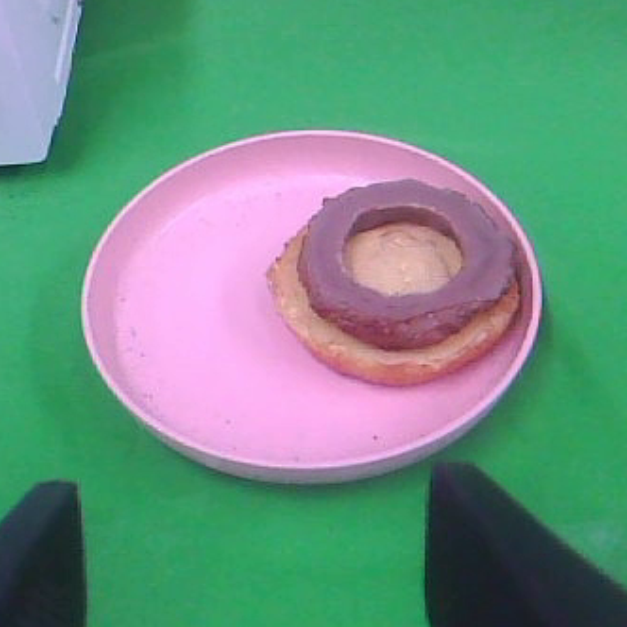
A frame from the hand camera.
Query: Judging by the image, how wide do you think the pink plate is in inches? No need to be exact.
Result: 8
Query: how far is it the pink plate at (x=180, y=327) to the disc at (x=346, y=267)
(in inches) No need to be exact.
Result: 3
